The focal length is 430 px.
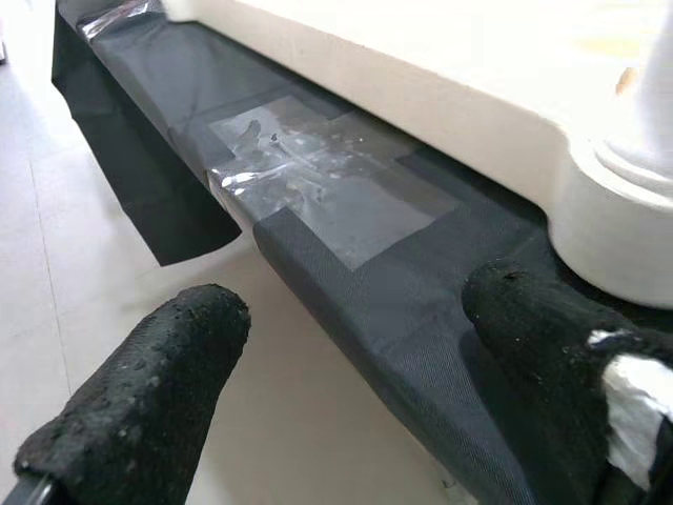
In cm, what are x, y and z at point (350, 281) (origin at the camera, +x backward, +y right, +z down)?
(-14.4, 0.4, 0.9)

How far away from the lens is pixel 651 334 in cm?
6.1

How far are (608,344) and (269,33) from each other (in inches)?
11.55

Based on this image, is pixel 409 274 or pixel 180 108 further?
pixel 180 108

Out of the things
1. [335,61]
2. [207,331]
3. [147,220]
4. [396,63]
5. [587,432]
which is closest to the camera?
[587,432]

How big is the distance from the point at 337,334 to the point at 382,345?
1.9 cm

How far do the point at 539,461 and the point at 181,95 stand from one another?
278 mm

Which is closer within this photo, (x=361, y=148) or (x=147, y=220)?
(x=361, y=148)

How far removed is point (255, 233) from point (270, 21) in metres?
0.18

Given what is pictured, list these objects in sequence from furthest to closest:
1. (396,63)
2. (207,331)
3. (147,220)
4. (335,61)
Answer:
(147,220)
(335,61)
(396,63)
(207,331)

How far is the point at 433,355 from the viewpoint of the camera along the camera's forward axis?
119 mm

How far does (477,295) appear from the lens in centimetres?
9.6

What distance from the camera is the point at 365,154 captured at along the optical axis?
7.76 inches

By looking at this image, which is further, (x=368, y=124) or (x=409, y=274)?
(x=368, y=124)

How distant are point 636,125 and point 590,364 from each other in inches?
2.58

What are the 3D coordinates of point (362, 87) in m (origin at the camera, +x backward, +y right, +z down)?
(-0.224, 0.012, -0.087)

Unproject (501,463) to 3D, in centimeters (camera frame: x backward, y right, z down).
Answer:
(-9.2, 3.5, 4.5)

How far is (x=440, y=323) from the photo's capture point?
0.414ft

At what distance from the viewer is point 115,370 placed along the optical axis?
0.06 m

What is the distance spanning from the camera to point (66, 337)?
1042mm

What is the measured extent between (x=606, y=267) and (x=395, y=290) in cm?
5.9

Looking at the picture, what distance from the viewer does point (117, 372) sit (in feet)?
0.21

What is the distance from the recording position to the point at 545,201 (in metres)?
0.15
